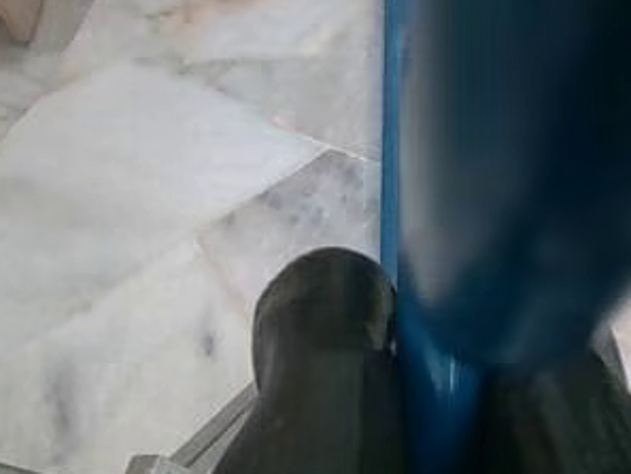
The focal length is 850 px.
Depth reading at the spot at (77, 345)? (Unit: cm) 92.9
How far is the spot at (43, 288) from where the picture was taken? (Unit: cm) 97.2
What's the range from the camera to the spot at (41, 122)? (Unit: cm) 109.1
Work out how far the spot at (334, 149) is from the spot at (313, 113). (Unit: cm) 6.1
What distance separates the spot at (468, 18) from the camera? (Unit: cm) 6.4
